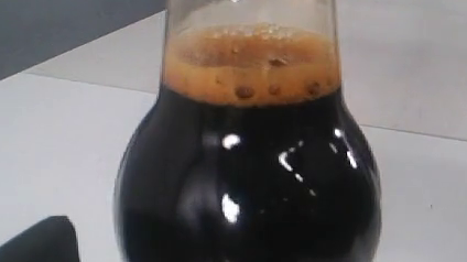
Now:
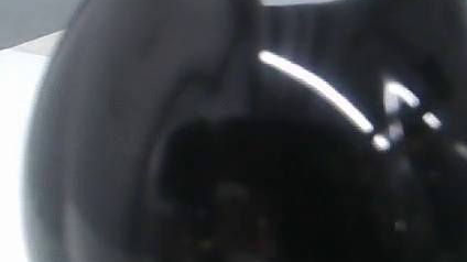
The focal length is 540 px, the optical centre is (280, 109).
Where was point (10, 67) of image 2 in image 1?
[28, 91]
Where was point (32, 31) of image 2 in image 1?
[38, 50]
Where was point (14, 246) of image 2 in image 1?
hidden
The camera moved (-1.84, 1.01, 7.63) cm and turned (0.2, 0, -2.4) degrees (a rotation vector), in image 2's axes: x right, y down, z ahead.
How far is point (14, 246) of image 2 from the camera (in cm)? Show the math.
In image 1: hidden, so can't triangulate
Depth by eye ≈ 27.8 cm
